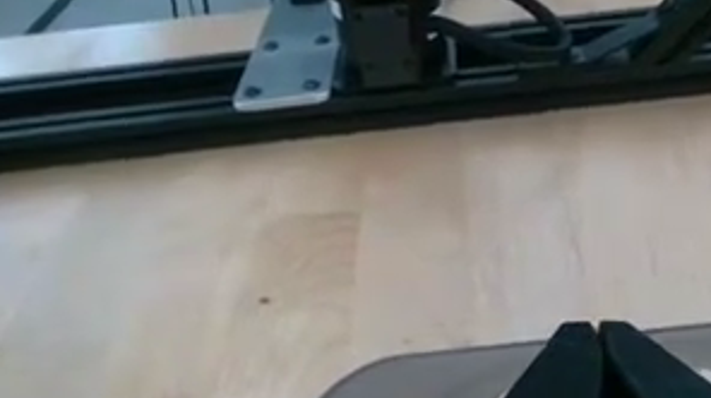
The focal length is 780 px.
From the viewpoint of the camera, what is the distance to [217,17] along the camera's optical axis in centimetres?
56.7

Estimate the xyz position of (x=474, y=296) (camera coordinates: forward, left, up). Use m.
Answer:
(0.303, -0.047, -0.038)

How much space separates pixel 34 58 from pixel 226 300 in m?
0.31

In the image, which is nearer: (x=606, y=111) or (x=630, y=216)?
(x=630, y=216)

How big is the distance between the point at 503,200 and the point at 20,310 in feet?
0.68

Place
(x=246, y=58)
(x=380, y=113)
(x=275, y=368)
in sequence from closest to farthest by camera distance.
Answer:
(x=275, y=368) < (x=380, y=113) < (x=246, y=58)

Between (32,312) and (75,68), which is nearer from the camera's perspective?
(32,312)

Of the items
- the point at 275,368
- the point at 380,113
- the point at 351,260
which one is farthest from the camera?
the point at 380,113

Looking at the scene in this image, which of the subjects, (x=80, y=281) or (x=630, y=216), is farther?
(x=80, y=281)

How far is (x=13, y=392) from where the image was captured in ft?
1.04

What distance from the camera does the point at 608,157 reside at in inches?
14.09

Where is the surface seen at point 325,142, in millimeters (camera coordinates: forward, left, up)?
(416, 14, 29)

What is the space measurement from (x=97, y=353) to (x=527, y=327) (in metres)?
0.17

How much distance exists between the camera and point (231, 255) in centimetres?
35.6

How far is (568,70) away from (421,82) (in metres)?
0.08

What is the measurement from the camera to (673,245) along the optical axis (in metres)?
0.30

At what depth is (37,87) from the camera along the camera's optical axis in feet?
1.58

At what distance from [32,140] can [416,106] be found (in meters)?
0.20

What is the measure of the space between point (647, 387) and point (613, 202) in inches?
10.52

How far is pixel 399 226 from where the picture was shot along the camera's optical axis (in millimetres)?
347

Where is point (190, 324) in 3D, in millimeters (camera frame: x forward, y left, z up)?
(325, 63, -50)

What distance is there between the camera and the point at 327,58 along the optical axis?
1.448 feet

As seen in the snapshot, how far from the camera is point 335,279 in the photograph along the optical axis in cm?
32.8
